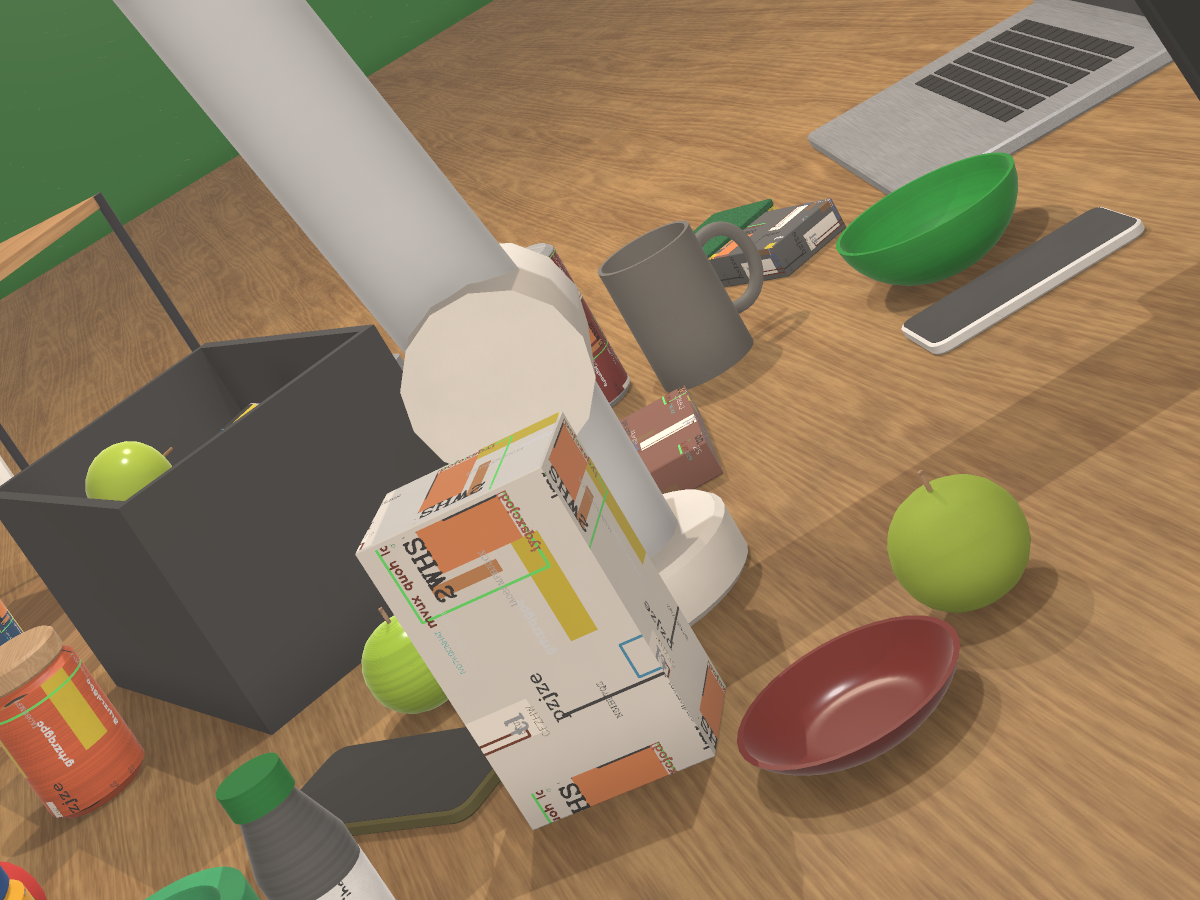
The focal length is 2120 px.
range to the bowl at (928, 211) (m): 1.46
the surface at (236, 406) → the phone at (1021, 279) length (m): 0.61
nearer the camera, the bottle at (295, 838) or the phone at (1021, 279): bottle
farther of the laptop at (996, 90) and the surface at (809, 657): laptop at (996, 90)
the surface at (236, 406) camera depth (m): 1.59
the surface at (924, 125) distance from lens (m): 1.71
the surface at (1003, 115) distance from lens (m): 1.61
distance camera to the surface at (1066, 378) (m): 1.14
